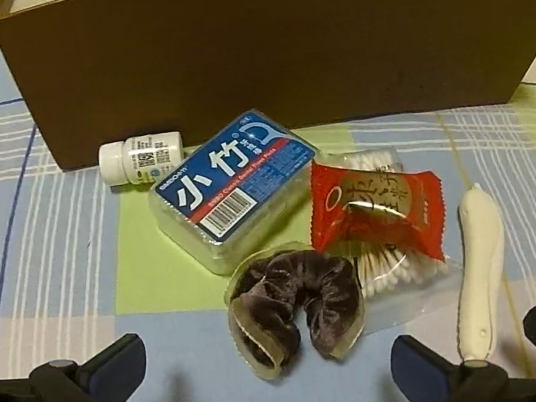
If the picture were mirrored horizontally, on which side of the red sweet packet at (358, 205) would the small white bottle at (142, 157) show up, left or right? right
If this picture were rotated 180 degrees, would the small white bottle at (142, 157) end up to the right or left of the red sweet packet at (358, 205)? right
